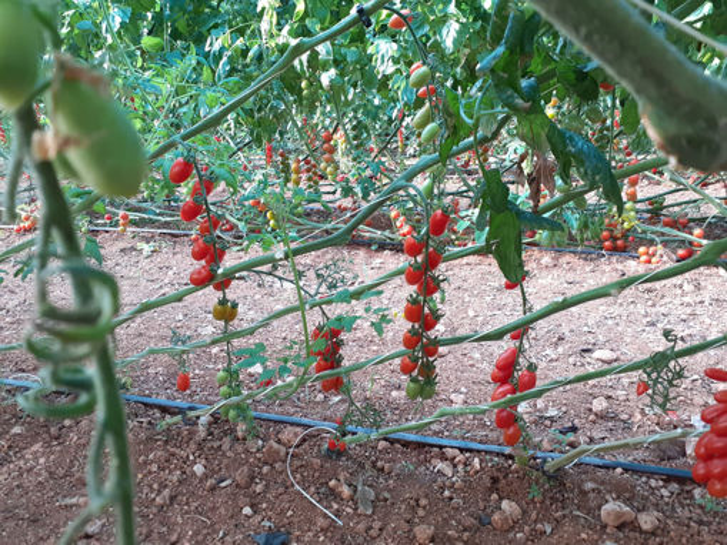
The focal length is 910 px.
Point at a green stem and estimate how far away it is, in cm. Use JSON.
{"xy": [616, 447], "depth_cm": 118.0}
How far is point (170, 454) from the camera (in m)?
1.36
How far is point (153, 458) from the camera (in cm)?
134.3
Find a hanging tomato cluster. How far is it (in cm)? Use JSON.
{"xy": [422, 307], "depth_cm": 109.6}
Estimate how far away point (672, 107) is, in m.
0.54
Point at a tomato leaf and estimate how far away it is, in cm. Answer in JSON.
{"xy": [594, 169], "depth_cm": 86.1}
